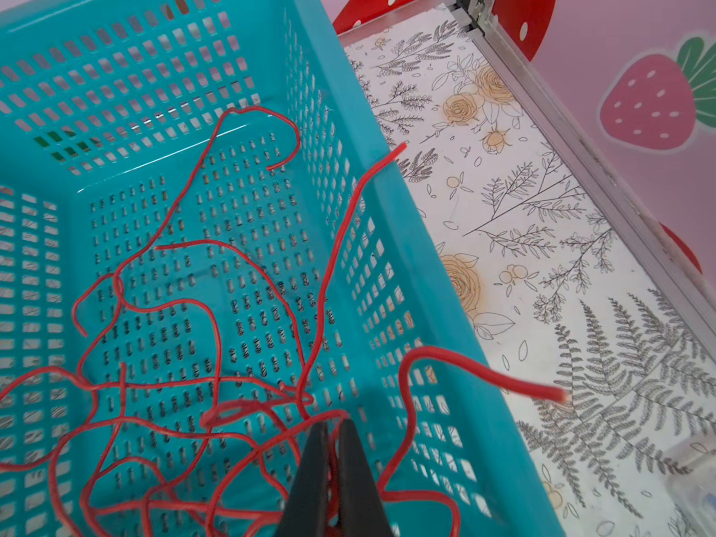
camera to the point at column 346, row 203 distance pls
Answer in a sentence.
The range from the camera to the point at column 346, row 203 is 16.6cm.
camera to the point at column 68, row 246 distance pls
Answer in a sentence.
The range from the camera to the point at column 68, row 246 is 22.6cm.
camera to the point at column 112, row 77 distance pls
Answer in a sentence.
The range from the camera to the point at column 112, row 77 is 19.8cm.
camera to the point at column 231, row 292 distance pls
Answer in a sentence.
The range from the camera to the point at column 231, row 292 is 22.1cm.
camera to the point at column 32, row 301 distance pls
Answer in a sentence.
The range from the camera to the point at column 32, row 301 is 19.2cm.
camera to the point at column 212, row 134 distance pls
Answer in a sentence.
The range from the camera to the point at column 212, row 134 is 24.9cm.
